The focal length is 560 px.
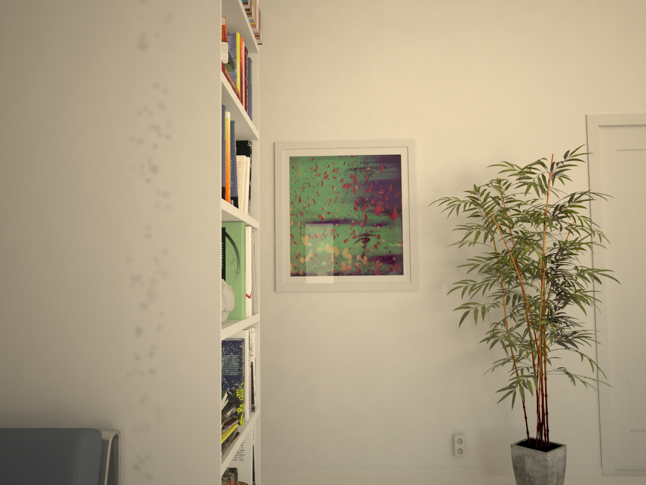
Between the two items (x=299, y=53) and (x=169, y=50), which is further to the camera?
(x=299, y=53)

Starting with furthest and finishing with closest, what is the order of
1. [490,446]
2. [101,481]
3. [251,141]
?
1. [490,446]
2. [251,141]
3. [101,481]

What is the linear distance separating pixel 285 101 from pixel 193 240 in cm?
198

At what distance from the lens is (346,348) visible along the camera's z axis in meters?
3.20

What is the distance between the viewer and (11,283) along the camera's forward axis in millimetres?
1518

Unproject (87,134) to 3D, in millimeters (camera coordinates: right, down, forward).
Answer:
(-648, -286, 1538)

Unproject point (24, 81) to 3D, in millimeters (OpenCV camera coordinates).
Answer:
(-828, -435, 1554)

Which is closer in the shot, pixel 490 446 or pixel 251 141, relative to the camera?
pixel 251 141

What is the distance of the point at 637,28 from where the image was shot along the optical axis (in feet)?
10.7

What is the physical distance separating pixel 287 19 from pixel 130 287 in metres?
2.35

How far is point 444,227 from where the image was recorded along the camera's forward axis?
3.23 m

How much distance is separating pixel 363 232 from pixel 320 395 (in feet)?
3.17

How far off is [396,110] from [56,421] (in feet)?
8.07

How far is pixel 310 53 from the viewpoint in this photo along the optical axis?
3.32m

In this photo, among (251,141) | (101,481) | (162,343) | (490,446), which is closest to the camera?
(101,481)

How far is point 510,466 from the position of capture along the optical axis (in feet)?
10.3

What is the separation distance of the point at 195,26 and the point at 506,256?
6.09 feet

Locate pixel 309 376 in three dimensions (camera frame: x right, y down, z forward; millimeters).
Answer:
(-78, 790, 3198)

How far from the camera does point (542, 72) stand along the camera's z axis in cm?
327

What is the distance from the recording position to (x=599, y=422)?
3.12 m

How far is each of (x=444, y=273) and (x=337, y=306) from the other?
644mm

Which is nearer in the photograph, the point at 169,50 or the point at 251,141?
the point at 169,50

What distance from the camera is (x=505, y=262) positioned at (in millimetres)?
2745
